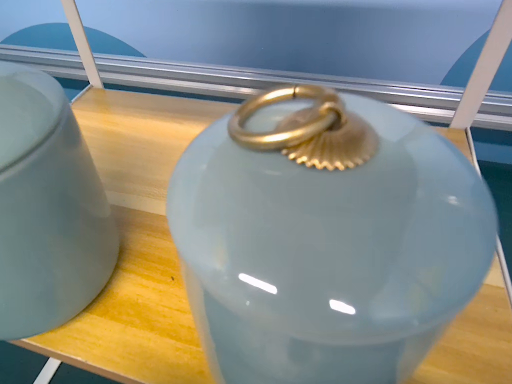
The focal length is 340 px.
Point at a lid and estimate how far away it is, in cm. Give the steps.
Location: (278, 223)
Edges: (180, 254), (489, 193)
Size in the image = sqrt((489 - 180)^2 + (254 - 193)^2) = 315 px
Physical size ≈ 7.6 cm
Distance = focal length * physical size / size in the image = 340 * 7.6 / 315 = 8.2 cm
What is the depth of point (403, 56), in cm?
41.7
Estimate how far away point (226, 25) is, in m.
0.463
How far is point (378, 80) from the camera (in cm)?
43.6
